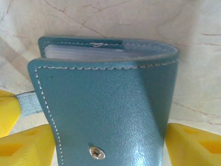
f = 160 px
1. Tell me the sideways distance I'd have to cover to line up with the small metal snap stud at (97, 152). Tell me briefly.
Looks like 0.3 in left.
2. How much should the hand move up or down, in its own frame, to line up with the small metal snap stud at (97, 152)? Tell me briefly.
Should be 0.2 in down.
